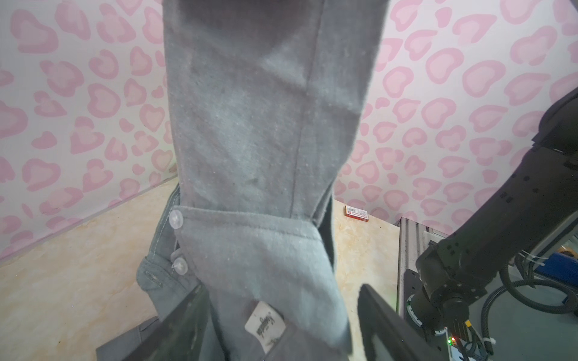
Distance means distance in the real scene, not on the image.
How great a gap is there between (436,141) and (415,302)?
1.297 feet

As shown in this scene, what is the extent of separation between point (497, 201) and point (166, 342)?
394mm

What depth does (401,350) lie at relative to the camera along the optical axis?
6.0 cm

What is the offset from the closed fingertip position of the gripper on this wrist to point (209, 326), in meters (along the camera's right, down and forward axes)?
(-0.035, 0.017, 0.007)

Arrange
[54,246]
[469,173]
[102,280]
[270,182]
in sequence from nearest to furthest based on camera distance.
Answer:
[270,182], [102,280], [54,246], [469,173]

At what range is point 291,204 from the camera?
3.99 inches

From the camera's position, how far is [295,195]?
0.100 m

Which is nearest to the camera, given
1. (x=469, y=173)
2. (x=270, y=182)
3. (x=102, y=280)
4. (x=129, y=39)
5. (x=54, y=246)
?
(x=270, y=182)

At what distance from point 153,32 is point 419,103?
723 millimetres

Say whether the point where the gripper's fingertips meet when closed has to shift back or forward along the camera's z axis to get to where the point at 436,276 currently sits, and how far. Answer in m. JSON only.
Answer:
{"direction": "forward", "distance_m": 0.236}

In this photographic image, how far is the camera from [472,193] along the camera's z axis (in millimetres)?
559

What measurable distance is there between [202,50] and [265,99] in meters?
0.040

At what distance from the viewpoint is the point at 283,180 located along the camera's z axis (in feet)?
0.336

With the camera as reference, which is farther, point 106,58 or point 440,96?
point 440,96

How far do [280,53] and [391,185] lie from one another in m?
0.675

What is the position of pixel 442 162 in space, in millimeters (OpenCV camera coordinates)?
(452, -47, 564)

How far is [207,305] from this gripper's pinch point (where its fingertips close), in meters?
0.035

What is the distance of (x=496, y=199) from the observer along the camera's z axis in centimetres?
27.7

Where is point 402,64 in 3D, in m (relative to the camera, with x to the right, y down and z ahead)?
(0.316, -0.283, 0.523)

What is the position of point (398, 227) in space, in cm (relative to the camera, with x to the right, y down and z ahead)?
(36.5, 13.6, 62.6)

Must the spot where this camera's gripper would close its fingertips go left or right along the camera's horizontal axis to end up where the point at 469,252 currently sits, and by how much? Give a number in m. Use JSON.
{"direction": "right", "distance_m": 0.274}

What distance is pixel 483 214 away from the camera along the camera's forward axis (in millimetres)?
287

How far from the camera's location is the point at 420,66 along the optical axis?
509mm

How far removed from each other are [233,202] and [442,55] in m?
0.629

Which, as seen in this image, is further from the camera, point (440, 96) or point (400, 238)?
point (400, 238)

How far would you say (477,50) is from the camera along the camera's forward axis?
0.452 metres

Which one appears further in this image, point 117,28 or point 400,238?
point 400,238
